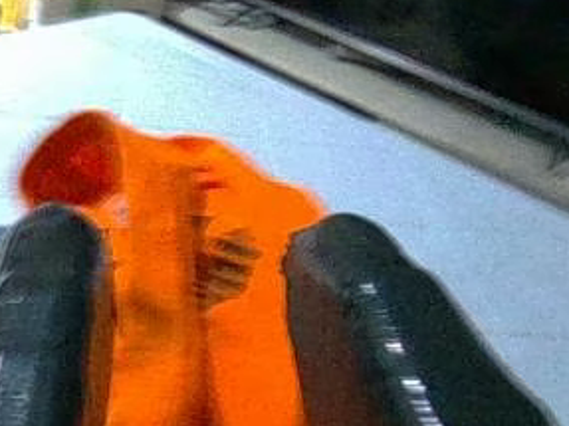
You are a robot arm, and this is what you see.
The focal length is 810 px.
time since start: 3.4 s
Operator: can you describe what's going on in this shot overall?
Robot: two dark gripper fingers are reaching in from the bottom of the view, with a bright orange item that looks like fabric between them. it's on a pale, whitish surface, and the area beyond the edge at the upper right is dark. the picture is a bit blurry and grainy.
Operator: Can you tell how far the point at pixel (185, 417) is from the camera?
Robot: 20.1 cm
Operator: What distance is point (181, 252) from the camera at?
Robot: 26.5 cm
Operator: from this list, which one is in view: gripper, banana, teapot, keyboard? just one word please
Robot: gripper
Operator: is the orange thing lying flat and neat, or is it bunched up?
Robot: it looks bunched up rather than lying flat.
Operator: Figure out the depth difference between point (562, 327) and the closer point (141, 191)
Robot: 24.2 cm
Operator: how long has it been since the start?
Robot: it's been 3.4 seconds since the start.
